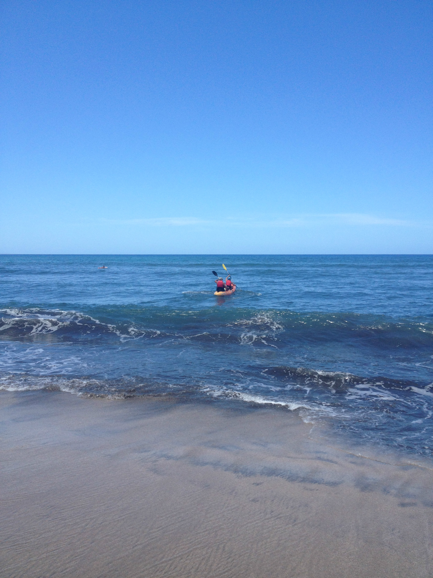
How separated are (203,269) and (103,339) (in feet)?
135

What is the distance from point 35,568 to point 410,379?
365 inches

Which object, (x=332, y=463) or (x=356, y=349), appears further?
(x=356, y=349)

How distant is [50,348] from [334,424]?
10112mm

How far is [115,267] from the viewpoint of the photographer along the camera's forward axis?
59.2 meters

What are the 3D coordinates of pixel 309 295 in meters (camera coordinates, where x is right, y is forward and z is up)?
(6.15, 23.95, -0.46)

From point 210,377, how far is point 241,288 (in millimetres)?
19390

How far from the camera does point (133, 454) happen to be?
5.84 m

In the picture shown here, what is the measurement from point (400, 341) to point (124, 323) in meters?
11.3

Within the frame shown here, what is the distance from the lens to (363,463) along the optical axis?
5.61 m

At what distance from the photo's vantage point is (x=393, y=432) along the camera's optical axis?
22.2 ft

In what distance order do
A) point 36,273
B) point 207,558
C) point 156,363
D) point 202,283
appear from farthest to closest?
point 36,273 → point 202,283 → point 156,363 → point 207,558

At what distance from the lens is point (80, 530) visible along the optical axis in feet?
13.6

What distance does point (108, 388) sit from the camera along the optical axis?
8.89 metres

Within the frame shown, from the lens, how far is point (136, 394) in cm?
849

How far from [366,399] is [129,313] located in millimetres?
12584

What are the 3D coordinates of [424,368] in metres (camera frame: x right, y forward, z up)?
(6.09, 10.60, -2.33)

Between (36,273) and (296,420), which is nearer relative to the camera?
(296,420)

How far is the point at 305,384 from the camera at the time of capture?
9.34 meters

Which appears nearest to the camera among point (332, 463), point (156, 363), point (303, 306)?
point (332, 463)

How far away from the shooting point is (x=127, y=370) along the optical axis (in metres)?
10.3

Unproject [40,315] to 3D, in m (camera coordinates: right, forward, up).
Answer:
(-8.38, 17.28, -1.28)
